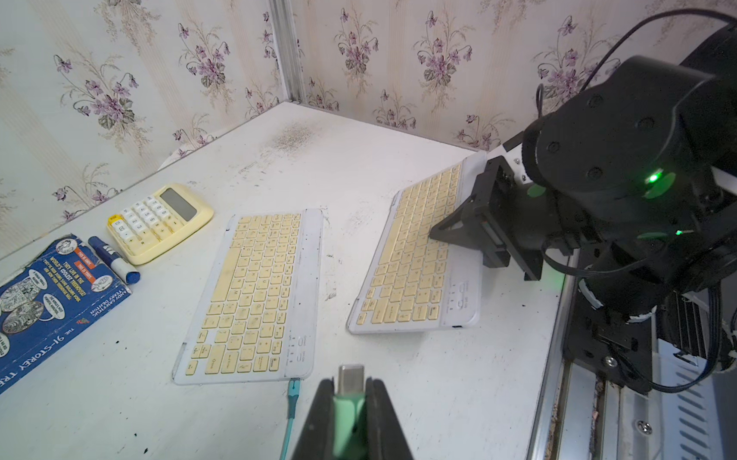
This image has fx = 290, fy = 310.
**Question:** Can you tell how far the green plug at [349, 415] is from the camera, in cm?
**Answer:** Roughly 8.4 cm.

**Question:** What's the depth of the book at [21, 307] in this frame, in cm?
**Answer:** Roughly 31.8 cm.

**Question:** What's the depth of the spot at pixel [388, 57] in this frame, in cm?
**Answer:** Roughly 65.3 cm.

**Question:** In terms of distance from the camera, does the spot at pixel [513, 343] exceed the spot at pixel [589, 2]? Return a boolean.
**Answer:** False

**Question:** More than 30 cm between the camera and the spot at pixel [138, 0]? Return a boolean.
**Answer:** True

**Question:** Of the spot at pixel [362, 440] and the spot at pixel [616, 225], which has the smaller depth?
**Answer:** The spot at pixel [362, 440].

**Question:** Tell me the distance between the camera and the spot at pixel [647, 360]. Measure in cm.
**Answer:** Roughly 29.2 cm.

